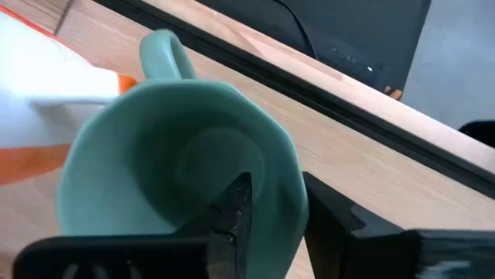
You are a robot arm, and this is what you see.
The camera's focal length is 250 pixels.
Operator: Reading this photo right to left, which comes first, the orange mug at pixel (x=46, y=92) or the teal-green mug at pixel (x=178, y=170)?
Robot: the teal-green mug
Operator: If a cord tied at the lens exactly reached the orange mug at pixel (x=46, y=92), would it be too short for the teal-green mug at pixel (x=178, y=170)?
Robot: yes
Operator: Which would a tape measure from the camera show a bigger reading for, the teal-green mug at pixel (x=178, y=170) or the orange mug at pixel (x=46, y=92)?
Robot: the teal-green mug
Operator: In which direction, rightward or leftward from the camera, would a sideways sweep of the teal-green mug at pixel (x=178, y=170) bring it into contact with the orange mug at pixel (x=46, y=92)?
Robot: leftward
